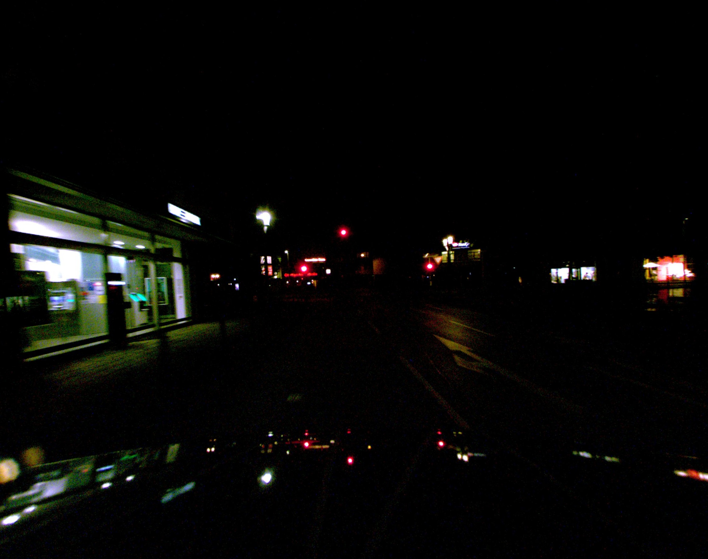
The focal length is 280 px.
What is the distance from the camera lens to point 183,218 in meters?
8.25

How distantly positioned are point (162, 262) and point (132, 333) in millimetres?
2651

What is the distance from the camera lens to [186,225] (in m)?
8.36

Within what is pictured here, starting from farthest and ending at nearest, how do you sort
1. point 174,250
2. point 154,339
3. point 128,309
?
point 174,250 → point 154,339 → point 128,309

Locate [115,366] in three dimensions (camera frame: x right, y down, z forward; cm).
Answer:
(-514, 189, 576)

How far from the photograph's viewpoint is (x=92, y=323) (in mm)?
9654

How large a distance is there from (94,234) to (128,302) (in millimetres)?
2148

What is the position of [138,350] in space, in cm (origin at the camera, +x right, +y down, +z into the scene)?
(-572, 191, 717)

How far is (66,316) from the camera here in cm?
914

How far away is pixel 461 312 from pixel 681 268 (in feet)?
165

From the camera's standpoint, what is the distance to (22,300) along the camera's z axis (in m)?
5.45

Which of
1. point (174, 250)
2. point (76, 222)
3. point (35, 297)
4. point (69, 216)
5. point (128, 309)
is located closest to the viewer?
point (35, 297)

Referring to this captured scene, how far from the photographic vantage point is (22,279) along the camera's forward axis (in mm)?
5564

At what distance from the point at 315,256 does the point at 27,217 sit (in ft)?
182

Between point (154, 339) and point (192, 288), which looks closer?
point (154, 339)

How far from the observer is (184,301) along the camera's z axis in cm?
1124

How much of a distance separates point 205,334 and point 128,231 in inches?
154

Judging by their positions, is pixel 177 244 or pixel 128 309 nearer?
pixel 128 309

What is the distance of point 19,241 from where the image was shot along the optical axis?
16.8 feet

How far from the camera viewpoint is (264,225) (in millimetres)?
11300

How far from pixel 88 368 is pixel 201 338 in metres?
3.17

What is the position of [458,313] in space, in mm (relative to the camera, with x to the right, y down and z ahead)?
(5105, 1660, 13924)

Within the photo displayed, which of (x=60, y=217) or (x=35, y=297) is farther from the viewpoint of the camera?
(x=60, y=217)
